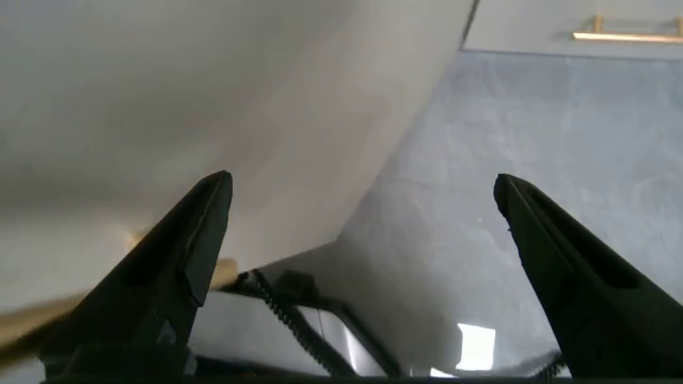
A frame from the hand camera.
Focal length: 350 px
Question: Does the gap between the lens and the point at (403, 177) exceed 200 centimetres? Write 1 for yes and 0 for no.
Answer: 0

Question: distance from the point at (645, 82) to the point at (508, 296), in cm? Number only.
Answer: 45.4

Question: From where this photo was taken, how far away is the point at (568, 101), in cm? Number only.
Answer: 64.8

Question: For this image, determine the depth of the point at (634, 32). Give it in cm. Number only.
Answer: 45.6

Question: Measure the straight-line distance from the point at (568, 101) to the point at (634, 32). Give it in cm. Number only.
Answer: 20.0

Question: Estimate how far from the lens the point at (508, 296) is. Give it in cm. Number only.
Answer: 63.8

